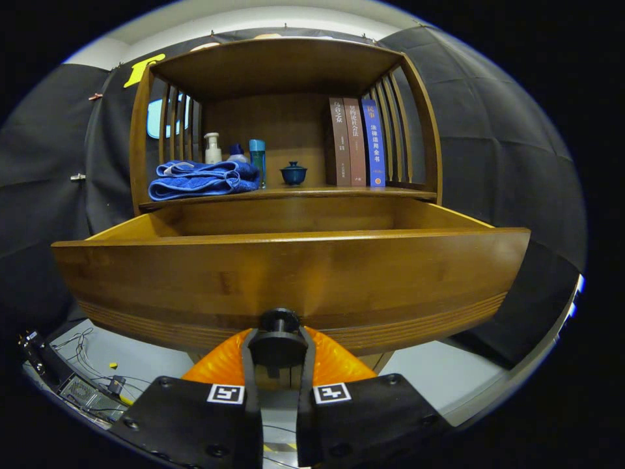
Determine whether the wooden drawer seen at (289, 273) is located at a distance greater than 3.9 inches from the camera.
a: Yes
b: No
=> a
Going by depth from the camera, is the white pump bottle seen at (212, 148) the nearer one relative to the folded blue towel seen at (203, 179)?
a: Yes
b: No
=> b
How far off is the small dark blue lidded cup seen at (293, 173) from whoever took this picture?
a: 20.5 inches
b: 43.6 inches
=> a
From this vantage point, how far off is the teal bottle seen at (257, 158)?
a: 9.1 inches
b: 19.1 inches
=> b
Using depth, how far is the wooden drawer seen at (289, 273) from the white pump bottle seen at (212, 148)?
a: 19.4 inches
b: 27.3 inches
c: 13.8 inches
=> a
I want to know how far the spot at (208, 155) is from the camera.
a: 31.2 inches
b: 18.3 inches
=> b
